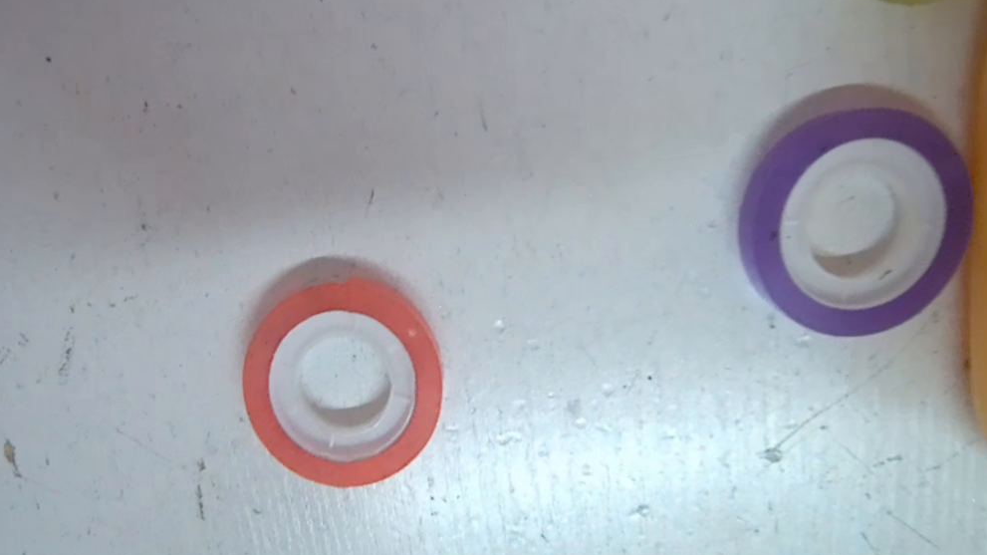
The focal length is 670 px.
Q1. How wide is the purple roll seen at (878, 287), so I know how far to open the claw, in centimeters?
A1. Maybe 5.6 cm.

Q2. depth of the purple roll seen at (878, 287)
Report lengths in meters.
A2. Roughly 0.170 m.

